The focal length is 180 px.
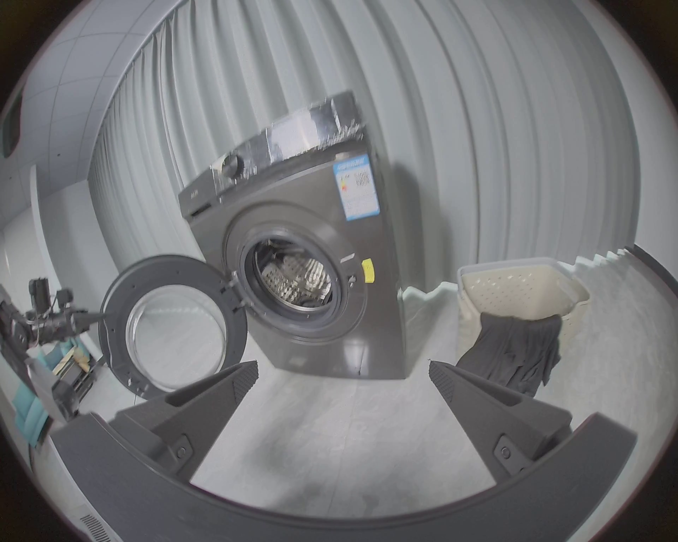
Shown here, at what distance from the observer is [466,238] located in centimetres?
81.9

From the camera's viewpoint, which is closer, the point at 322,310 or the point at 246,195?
the point at 246,195

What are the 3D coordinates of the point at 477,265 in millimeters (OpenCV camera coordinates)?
(454, -16, 520)

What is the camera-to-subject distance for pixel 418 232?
2.806 ft

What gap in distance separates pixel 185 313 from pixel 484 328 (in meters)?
0.78

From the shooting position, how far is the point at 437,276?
3.186ft

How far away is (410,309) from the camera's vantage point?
945 millimetres

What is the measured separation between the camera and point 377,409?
0.54 m

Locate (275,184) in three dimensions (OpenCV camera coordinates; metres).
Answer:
(-0.141, -0.186, 0.363)

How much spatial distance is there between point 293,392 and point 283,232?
0.67 meters

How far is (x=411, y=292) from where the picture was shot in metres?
1.05

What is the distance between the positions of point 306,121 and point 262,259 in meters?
0.56

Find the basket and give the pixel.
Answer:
(522, 286)

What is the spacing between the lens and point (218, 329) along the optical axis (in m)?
0.50

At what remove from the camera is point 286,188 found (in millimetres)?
364

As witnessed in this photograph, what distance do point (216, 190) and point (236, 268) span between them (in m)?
0.25

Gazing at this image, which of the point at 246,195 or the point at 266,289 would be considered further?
the point at 266,289

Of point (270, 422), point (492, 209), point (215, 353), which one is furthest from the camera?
point (492, 209)
